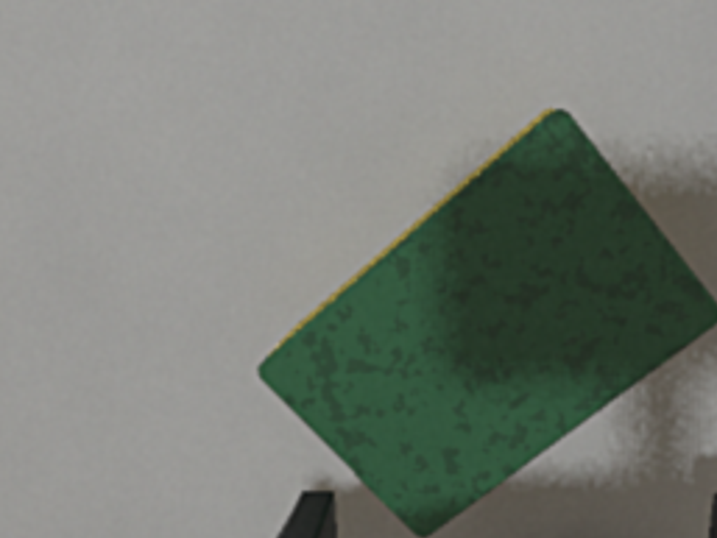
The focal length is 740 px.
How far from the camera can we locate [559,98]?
0.166 meters

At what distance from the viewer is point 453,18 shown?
0.167m

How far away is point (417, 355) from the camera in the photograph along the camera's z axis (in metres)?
0.155

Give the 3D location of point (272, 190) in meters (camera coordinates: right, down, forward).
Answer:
(-0.019, -0.018, 0.183)

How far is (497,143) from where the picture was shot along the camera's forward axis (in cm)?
17.0

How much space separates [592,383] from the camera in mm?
149

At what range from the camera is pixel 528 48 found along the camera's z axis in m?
0.165

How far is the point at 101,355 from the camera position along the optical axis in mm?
201

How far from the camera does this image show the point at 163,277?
193 mm

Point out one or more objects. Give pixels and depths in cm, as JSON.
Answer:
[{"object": "sponge", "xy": [492, 327], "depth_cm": 15.1}]
